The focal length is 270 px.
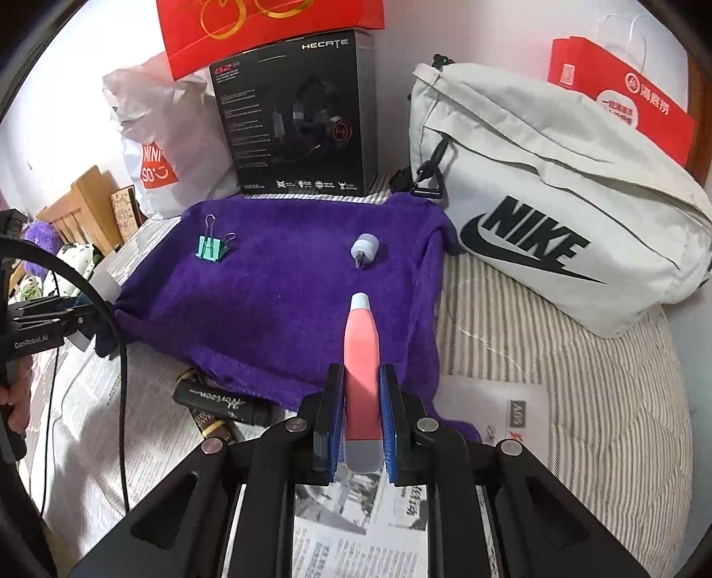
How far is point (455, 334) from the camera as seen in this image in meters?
0.22

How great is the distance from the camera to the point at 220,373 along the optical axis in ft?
0.56

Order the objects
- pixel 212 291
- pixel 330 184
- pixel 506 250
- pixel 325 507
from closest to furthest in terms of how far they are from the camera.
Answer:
pixel 325 507
pixel 506 250
pixel 212 291
pixel 330 184

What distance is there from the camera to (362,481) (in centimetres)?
14.9

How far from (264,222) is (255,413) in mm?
233

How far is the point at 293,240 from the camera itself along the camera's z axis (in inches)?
11.79

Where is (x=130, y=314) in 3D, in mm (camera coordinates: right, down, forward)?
(-262, 13, 227)

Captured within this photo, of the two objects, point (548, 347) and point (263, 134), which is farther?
point (263, 134)

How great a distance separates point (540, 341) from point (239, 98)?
0.46 meters

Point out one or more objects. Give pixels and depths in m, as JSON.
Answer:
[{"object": "striped bed", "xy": [556, 355], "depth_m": 0.195}, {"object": "grey Nike bag", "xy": [556, 214], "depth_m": 0.169}, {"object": "pink tube", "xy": [361, 355], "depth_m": 0.121}, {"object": "teal binder clip", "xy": [212, 246], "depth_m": 0.284}, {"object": "small white adapter", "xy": [365, 248], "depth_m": 0.254}]

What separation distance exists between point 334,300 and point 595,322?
0.833ft

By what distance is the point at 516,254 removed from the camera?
0.22 metres

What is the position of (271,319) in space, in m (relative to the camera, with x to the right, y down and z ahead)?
(-0.080, 0.015, 0.231)

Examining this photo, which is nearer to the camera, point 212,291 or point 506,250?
point 506,250

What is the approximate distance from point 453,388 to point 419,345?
0.05 m

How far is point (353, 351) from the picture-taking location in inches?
4.84

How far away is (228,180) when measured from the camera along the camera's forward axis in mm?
381

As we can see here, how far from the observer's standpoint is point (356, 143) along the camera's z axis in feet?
0.99
